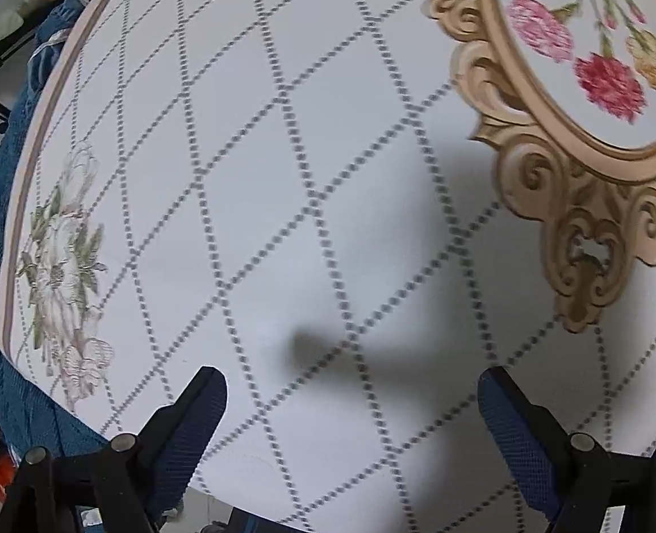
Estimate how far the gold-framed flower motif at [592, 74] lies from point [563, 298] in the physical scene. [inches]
7.2
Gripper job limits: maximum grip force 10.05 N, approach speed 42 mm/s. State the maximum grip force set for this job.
The maximum grip force is 10.05 N.
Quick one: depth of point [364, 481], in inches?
8.5
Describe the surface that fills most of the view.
It is a smooth white surface with a grey dashed diamond pattern and printed flowers.
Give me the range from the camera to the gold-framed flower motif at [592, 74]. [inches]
7.2
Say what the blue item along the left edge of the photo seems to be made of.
It seems to be made of woven fabric, such as denim.
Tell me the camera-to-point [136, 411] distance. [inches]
10.3
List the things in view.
In view are a white patterned surface with printed flowers and a gold ornate frame motif, blue fabric at the left, and two dark gripper fingers.
